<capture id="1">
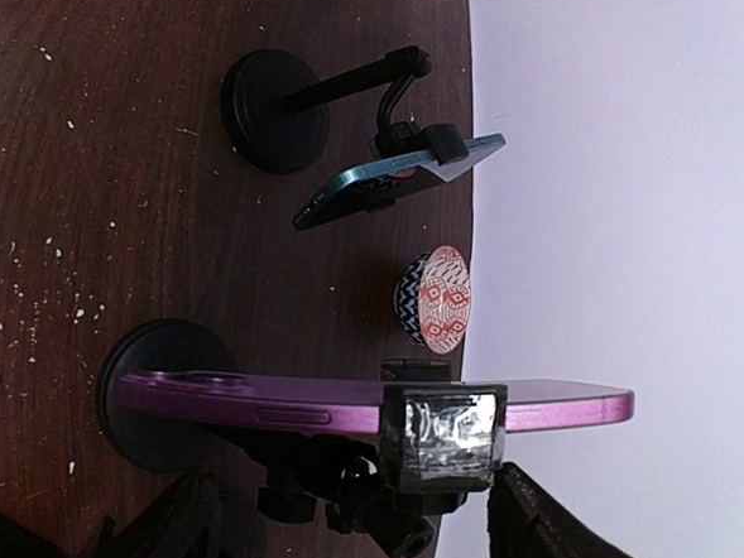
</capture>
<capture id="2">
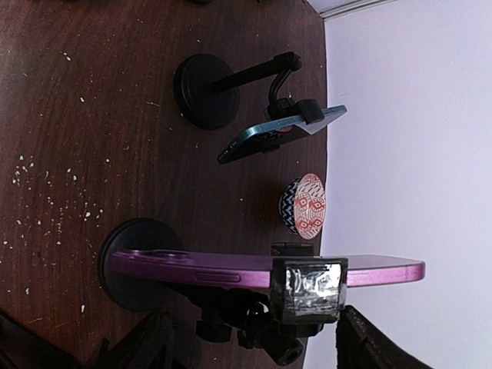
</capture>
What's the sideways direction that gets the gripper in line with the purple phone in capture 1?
Left
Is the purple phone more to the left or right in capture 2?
Left
